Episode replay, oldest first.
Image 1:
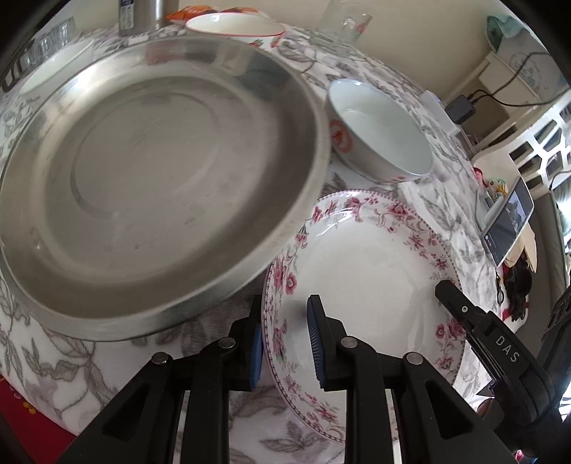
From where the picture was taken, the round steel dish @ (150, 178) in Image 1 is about eleven centimetres away.
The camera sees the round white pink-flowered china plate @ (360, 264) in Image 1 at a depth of fifteen centimetres.
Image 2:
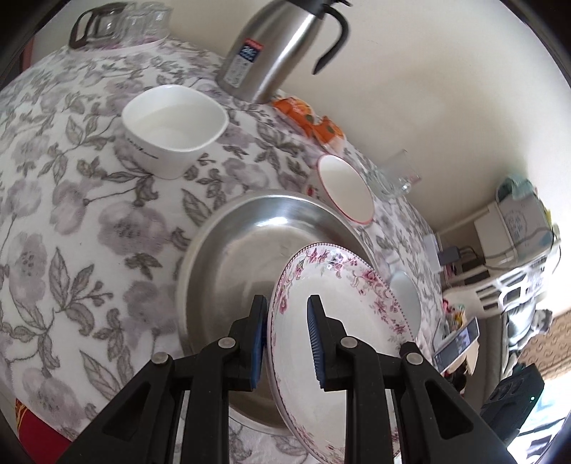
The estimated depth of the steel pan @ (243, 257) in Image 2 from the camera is twenty centimetres.
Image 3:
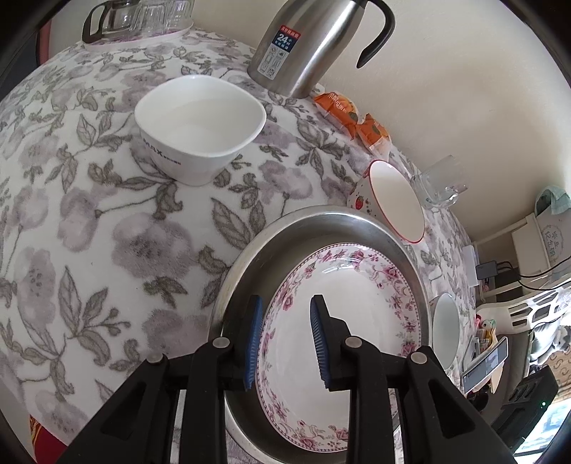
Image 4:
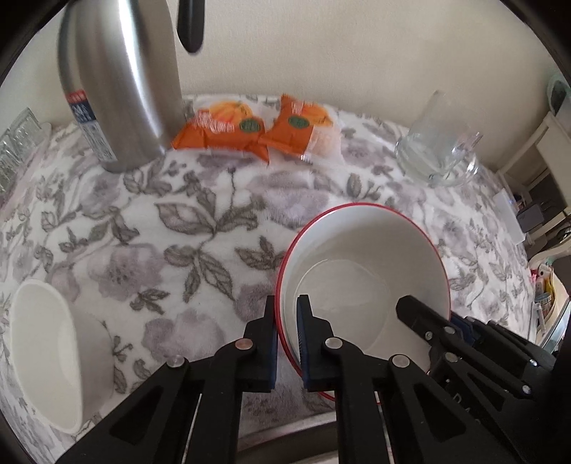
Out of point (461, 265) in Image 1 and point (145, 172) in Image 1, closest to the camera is point (145, 172) in Image 1.
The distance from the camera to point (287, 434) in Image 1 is eleven centimetres.
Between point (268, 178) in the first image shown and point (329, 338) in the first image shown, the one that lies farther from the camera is point (268, 178) in the first image shown.
